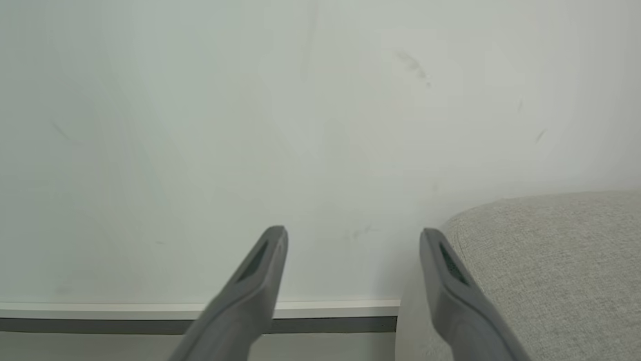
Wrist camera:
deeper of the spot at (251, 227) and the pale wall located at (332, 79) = spot at (251, 227)
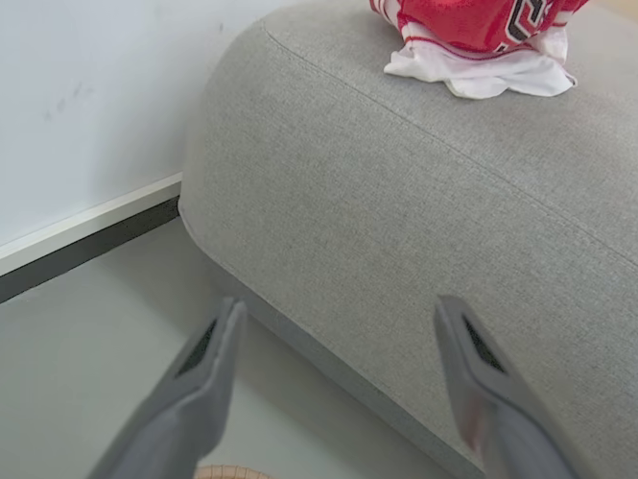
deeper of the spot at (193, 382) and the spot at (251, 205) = spot at (251, 205)
